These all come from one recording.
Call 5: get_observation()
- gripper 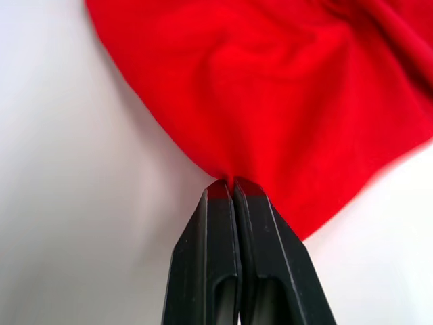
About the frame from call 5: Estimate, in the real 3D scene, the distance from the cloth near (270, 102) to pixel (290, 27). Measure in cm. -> 6.0 centimetres
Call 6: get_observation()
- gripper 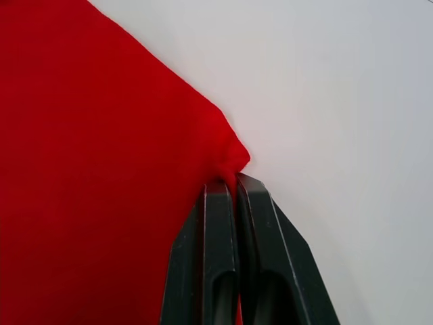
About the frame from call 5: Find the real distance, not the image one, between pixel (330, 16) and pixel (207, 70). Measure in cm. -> 10.7 centimetres
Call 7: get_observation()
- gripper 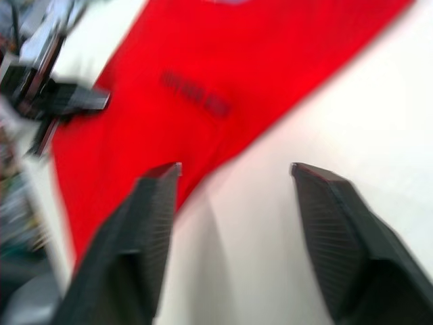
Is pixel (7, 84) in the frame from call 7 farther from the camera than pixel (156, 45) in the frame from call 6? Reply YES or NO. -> YES
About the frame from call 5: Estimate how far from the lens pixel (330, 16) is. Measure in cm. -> 17.4 centimetres
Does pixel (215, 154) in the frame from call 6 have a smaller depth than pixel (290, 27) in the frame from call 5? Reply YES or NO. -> YES
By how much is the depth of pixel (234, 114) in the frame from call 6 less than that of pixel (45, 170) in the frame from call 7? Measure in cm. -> 14.9 centimetres
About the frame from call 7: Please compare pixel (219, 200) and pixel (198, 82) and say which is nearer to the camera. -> pixel (219, 200)
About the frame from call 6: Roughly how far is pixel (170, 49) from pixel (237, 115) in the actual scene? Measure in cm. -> 4.3 centimetres
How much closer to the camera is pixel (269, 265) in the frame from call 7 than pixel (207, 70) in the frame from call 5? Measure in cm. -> 2.6 centimetres
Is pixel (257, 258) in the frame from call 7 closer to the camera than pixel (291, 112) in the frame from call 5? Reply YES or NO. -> YES
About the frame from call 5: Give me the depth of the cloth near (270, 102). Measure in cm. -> 13.2 centimetres
